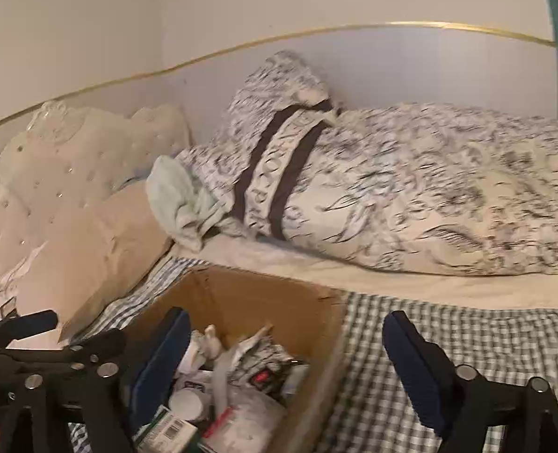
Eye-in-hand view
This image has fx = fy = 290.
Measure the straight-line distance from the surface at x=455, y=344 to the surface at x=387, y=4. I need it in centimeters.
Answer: ~121.7 cm
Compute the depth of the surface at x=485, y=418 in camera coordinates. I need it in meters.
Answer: ~0.054 m
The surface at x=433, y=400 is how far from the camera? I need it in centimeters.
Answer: ~7.3 cm
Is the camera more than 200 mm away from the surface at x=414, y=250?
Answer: yes
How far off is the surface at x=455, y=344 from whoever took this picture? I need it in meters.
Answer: ~0.358 m
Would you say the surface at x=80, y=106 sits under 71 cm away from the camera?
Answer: no
